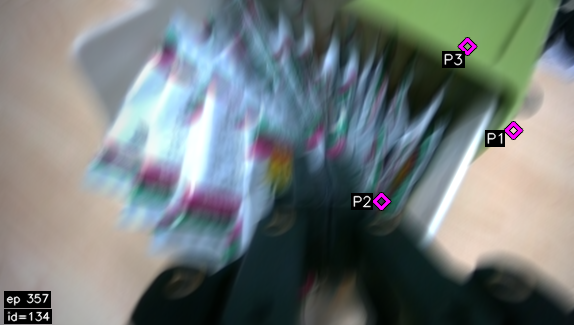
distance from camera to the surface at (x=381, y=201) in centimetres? 12.6 cm
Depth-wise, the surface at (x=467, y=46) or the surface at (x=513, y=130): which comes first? the surface at (x=467, y=46)
